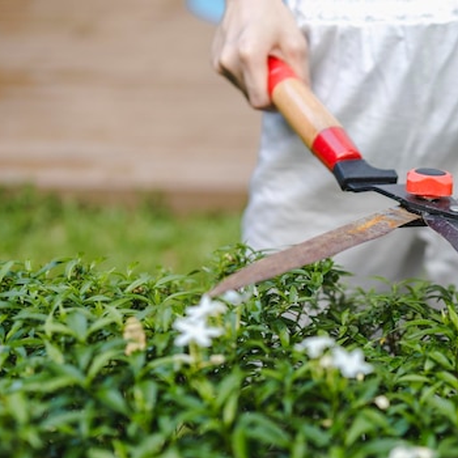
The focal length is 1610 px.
Q1. So how far away from us is the rusty blade near <318, 249> in this picture, in meters?
A1. approx. 1.33 m

Q2. What is the true length of the red pivot bolt near <428, 183>, not its size in pixels, in meters?
A2. approx. 0.04 m

Q3. how long is the white flower near <195, 333>
I need it in meters.
A3. approx. 0.04 m

Q4. How far off is the white flower near <195, 333> from whoever took this picture, in meters?
A4. approx. 1.22 m

